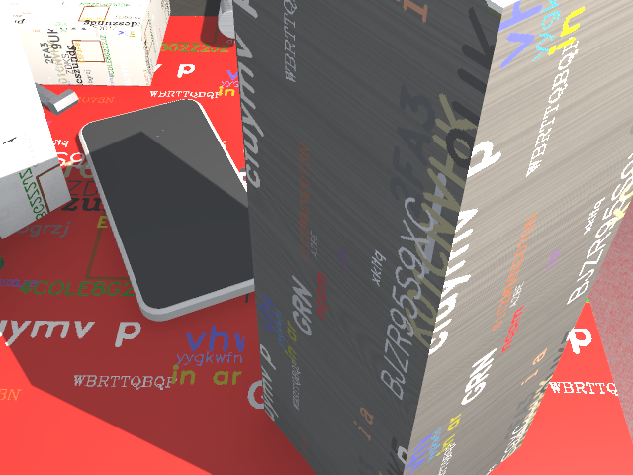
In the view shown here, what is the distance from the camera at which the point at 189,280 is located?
340 mm

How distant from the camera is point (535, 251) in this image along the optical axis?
17.3 cm

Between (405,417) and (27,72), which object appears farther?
(27,72)

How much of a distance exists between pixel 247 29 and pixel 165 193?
21.8 cm

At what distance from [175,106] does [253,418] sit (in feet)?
0.663

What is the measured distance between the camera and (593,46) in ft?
0.426

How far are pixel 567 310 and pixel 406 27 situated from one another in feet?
0.407

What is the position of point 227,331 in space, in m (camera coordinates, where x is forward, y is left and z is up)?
(0.331, 0.039, -0.042)

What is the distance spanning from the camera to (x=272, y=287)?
23.2 cm

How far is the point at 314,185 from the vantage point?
178 mm

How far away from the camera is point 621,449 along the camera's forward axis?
0.294 m

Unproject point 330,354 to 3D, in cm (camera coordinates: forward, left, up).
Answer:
(21.8, -0.4, -3.4)

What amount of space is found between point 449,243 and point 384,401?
73mm

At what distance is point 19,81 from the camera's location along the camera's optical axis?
1.070 feet

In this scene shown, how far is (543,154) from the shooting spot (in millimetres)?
144

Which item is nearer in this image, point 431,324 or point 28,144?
point 431,324

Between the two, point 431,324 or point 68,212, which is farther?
point 68,212

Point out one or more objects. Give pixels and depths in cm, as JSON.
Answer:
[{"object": "phone", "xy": [172, 207], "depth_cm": 37.2}]
